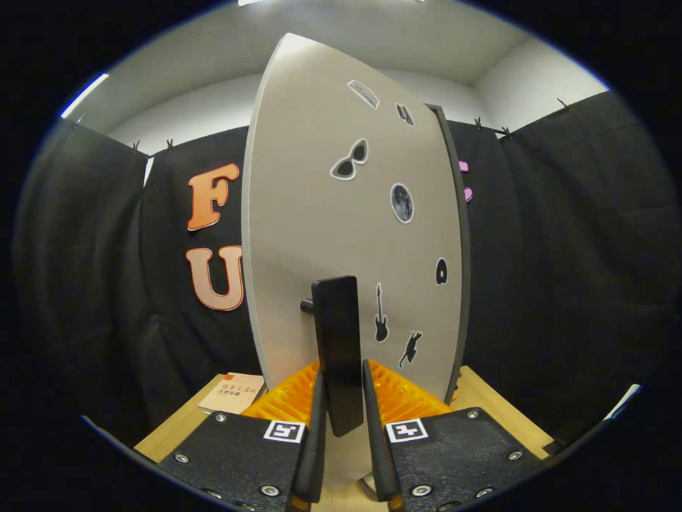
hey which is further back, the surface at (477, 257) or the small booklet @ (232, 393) surface at (477, 257)
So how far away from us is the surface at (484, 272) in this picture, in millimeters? 745
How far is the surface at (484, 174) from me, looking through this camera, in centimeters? 75.0
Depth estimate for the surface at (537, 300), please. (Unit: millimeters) 694
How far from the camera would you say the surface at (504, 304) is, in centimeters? 74.0
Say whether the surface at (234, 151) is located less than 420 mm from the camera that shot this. no
